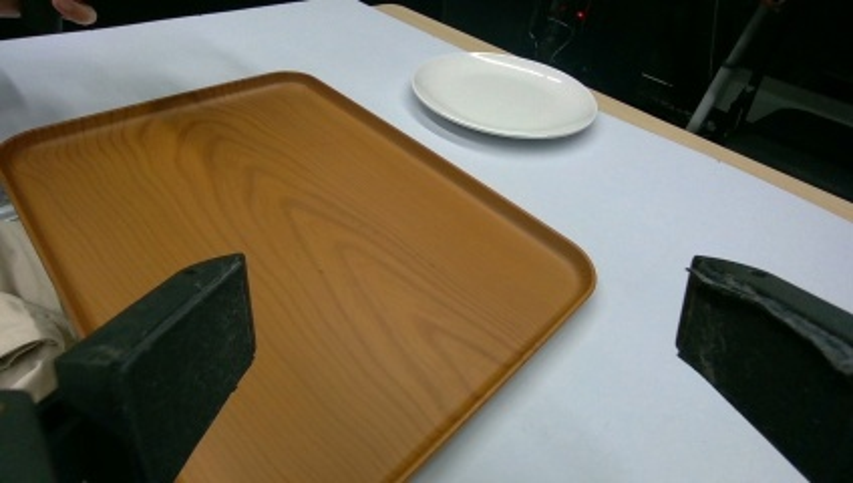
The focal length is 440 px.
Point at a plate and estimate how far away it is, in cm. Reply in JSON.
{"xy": [501, 95], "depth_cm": 49.3}
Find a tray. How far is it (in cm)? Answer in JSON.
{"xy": [415, 284], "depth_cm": 27.6}
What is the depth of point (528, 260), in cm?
30.3
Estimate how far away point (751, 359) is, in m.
0.072
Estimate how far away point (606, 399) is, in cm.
23.5
